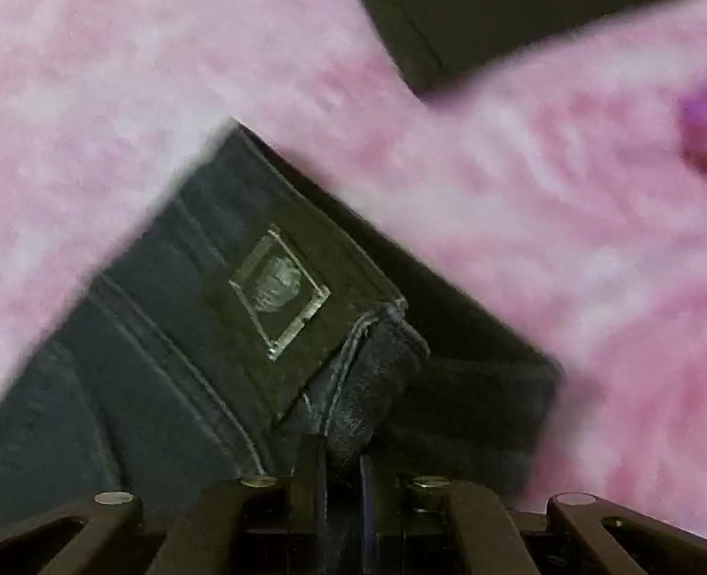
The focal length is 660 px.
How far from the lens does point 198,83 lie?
1.178ft

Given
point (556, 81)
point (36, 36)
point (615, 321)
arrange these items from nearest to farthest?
point (615, 321), point (556, 81), point (36, 36)

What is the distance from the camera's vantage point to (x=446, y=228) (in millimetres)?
242

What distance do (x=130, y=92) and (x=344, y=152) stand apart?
18.8 cm

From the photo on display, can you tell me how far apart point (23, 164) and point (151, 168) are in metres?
0.146

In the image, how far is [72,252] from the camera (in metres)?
0.356

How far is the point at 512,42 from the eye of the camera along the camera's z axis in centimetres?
25.1

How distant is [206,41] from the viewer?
0.373m

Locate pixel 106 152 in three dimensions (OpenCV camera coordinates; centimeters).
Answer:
(-15.0, -8.2, 37.7)

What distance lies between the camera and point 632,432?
0.187 meters

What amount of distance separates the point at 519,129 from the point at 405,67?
0.063 meters

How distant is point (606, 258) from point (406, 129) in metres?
0.103

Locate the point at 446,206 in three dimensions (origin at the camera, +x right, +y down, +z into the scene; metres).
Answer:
(0.035, -0.031, 0.246)

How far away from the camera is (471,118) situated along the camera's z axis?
0.255 meters

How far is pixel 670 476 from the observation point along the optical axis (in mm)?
176

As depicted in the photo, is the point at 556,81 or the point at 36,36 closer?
the point at 556,81

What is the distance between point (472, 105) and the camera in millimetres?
257

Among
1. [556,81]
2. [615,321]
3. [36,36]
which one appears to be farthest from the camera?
[36,36]

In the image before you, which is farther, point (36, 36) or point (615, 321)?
point (36, 36)

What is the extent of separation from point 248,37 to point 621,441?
28.8 cm

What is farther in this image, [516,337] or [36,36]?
[36,36]

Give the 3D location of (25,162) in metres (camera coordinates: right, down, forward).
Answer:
(-0.232, -0.089, 0.424)

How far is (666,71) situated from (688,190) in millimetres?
49
